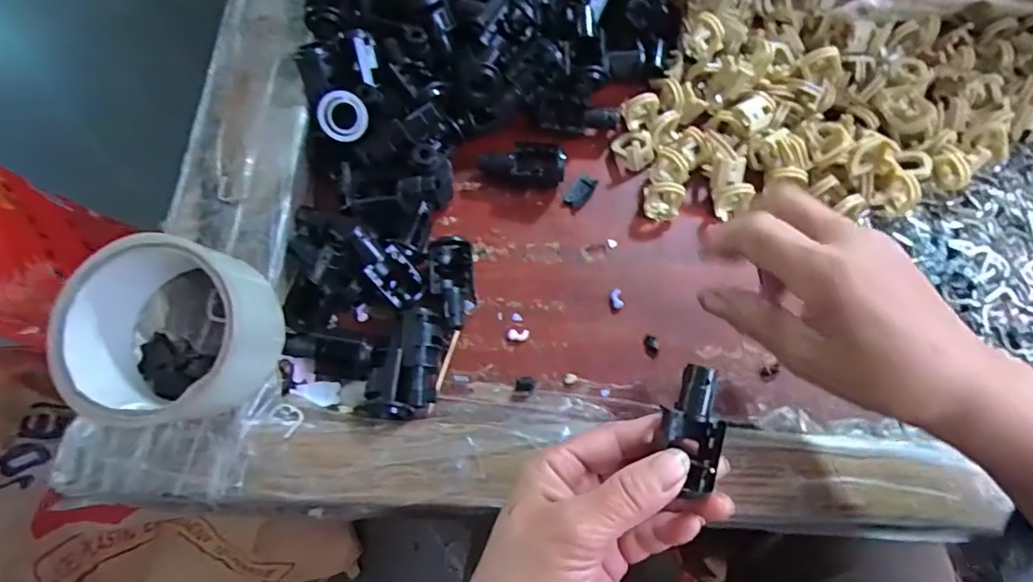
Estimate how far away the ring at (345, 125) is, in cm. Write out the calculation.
Endpoints: (315, 115), (369, 115)
Physical size ≈ 3.0 cm
Apparent size = 369 - 315 = 54 px
Focal length ≈ 550 px
Distance from the camera = focal length × physical size / apparent size = 550 × 3.0 / 54 = 30.6 cm
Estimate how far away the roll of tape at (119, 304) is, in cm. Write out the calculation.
Endpoints: (48, 329), (285, 329)
Physical size ≈ 11.9 cm
Apparent size = 285 - 48 = 237 px
Distance from the camera = focal length × physical size / apparent size = 550 × 11.9 / 237 = 27.6 cm
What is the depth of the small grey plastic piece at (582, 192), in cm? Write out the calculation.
Endpoints: (594, 178), (570, 208)
Physical size ≈ 2.4 cm
Apparent size = √((594 - 570)² + (208 - 178)²) = 38 px
Distance from the camera = focal length × physical size / apparent size = 550 × 2.4 / 38 = 34.7 cm
